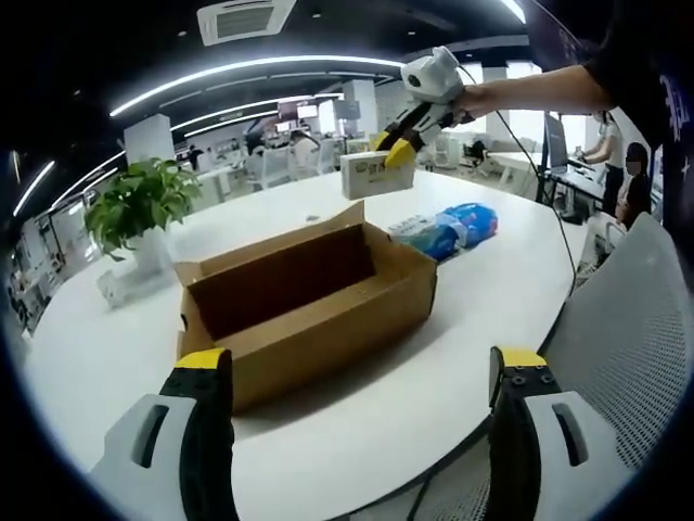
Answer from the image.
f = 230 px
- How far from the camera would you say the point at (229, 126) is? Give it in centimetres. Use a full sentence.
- The depth of the point at (229, 126) is 510.5cm.
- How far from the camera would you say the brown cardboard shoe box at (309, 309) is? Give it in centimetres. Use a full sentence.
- The depth of the brown cardboard shoe box at (309, 309) is 32.7cm.
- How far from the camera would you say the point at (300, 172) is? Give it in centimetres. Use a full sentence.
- The depth of the point at (300, 172) is 274.9cm.
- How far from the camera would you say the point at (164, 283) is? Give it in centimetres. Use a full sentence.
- The depth of the point at (164, 283) is 41.1cm.
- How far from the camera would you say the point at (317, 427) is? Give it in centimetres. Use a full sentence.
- The depth of the point at (317, 427) is 17.7cm.
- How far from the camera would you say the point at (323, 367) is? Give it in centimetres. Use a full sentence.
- The depth of the point at (323, 367) is 21.9cm.
